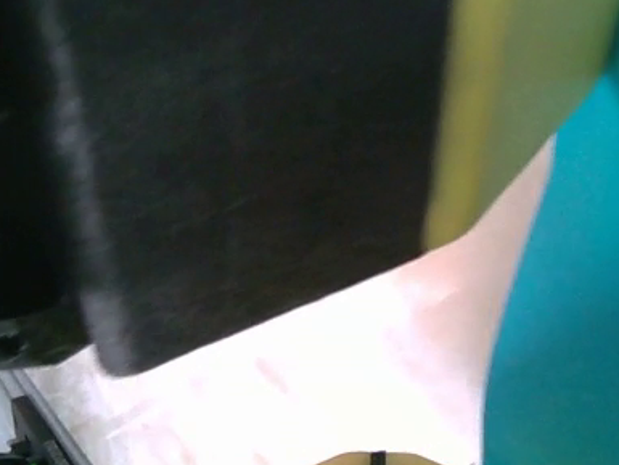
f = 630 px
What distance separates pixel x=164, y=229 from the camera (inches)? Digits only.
2.2

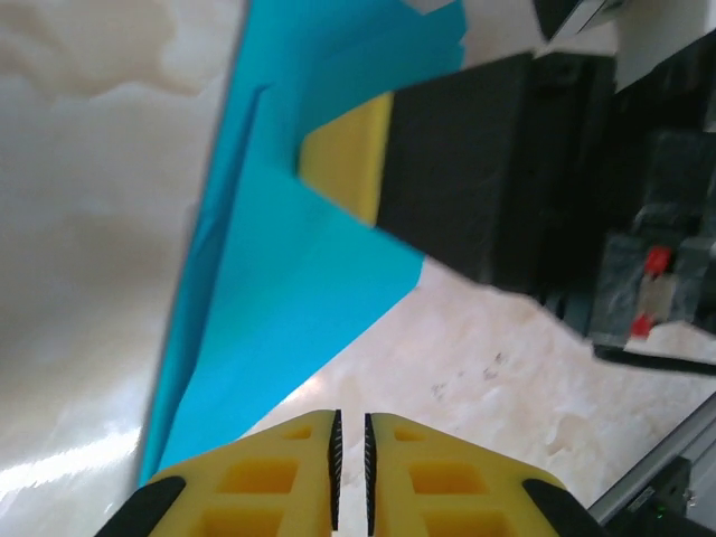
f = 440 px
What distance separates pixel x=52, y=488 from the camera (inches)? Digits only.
4.6

